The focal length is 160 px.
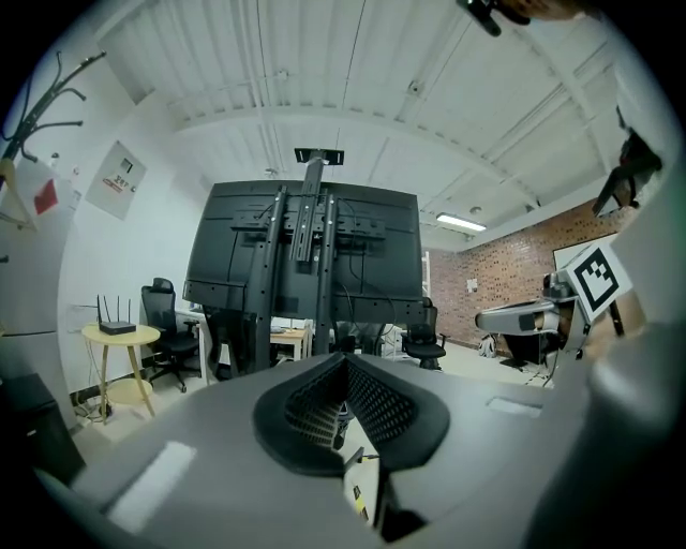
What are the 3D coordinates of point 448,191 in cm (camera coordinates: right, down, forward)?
(174.4, -138.8, 220.0)

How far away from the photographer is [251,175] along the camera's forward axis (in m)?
2.139

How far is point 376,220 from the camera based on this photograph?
64.3cm

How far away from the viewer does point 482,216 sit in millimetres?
2593

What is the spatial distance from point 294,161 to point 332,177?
62.4 centimetres

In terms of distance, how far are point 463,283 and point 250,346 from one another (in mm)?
4511

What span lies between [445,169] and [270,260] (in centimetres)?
254.1

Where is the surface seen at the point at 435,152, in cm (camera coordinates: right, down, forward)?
(108.1, -142.6, 145.1)

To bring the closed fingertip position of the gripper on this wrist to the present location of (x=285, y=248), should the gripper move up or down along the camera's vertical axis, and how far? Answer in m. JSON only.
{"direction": "up", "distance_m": 0.168}

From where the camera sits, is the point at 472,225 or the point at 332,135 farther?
the point at 472,225

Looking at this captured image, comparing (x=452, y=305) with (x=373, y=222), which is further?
(x=452, y=305)

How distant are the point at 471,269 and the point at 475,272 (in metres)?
0.155

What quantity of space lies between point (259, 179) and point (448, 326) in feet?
17.775

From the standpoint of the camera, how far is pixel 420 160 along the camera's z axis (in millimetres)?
1736

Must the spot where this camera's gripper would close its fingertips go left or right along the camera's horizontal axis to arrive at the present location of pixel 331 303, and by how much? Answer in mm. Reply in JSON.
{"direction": "left", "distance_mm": 51}

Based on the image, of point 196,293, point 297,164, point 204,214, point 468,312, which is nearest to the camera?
point 196,293

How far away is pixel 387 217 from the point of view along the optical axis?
0.748 metres

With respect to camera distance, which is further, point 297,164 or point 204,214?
point 297,164

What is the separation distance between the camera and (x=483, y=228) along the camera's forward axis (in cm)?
242.8

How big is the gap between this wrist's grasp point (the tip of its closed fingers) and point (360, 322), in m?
0.539

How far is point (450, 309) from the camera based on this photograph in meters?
3.869

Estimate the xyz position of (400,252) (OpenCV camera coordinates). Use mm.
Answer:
(268, -107, 718)

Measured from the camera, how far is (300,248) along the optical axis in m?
0.593

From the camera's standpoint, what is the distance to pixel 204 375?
107.9 cm

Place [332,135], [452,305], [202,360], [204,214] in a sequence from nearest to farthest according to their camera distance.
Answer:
[204,214] → [202,360] → [332,135] → [452,305]

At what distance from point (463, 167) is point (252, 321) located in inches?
118.76

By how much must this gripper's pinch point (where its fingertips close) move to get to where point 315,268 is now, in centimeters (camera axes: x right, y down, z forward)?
(-11.5, -8.2, 53.4)
